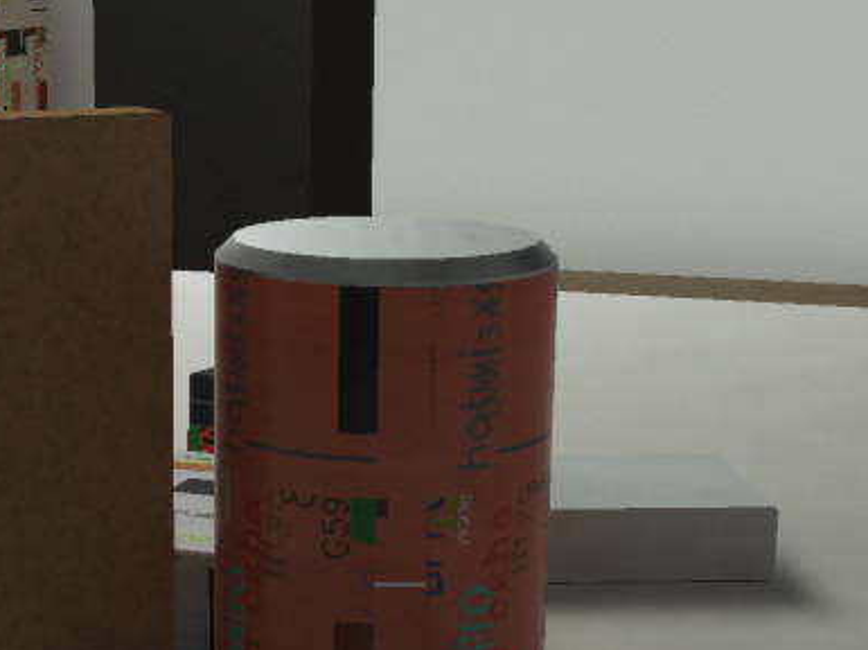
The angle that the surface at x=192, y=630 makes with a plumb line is 0 degrees.
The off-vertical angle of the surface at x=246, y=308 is 0 degrees.
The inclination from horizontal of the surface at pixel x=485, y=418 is 90 degrees.
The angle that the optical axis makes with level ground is 10 degrees.
